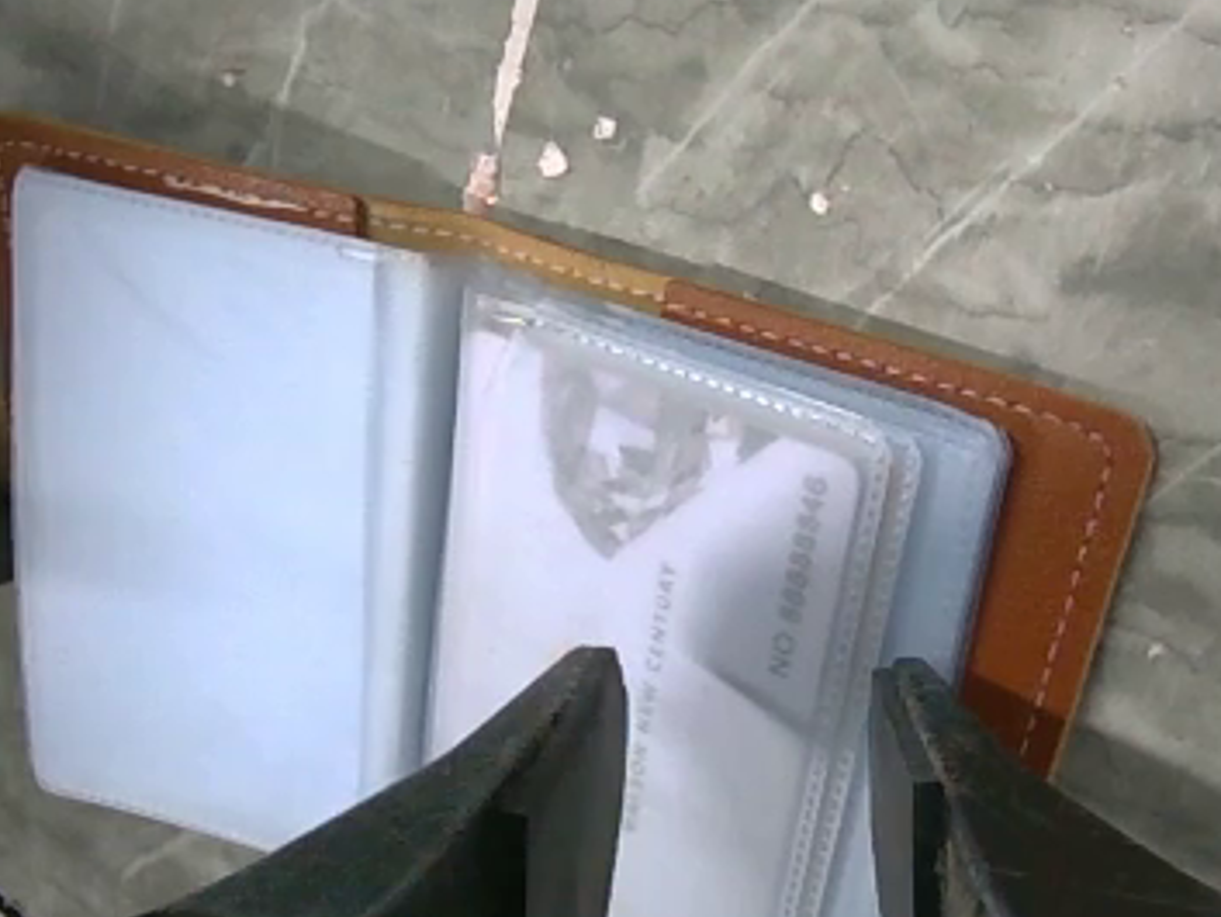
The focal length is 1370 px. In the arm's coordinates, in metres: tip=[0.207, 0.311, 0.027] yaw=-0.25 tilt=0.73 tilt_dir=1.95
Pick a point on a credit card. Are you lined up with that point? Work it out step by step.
Credit card: pixel (703, 579)
Spot straight below the gripper: (800, 646)
Error right in the image: about -0.012 m
Error up in the image: about 0.007 m
Image right, in the arm's axes = (cos(yaw), sin(yaw)) = (cos(-0.25), sin(-0.25)) = (0.969, -0.247)
Image up, in the arm's axes = (-sin(yaw), cos(yaw)) = (0.247, 0.969)
Move = error right * image right + error up * image up = -0.012 * (0.969, -0.247) + 0.007 * (0.247, 0.969) = (-0.010, 0.010) m
Target = tip + move = (0.207, 0.311) + (-0.010, 0.010) = (0.197, 0.321) m
Length of the move = sqrt((-0.010)^2 + 0.010^2) = 0.014 m
Lined up (within 0.02 m)? 0.014 < 0.02, so yes
